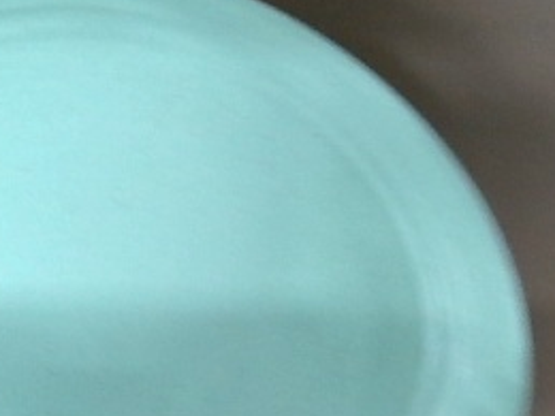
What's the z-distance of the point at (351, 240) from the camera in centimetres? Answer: Roughly 19.5 cm.
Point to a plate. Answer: (69, 282)
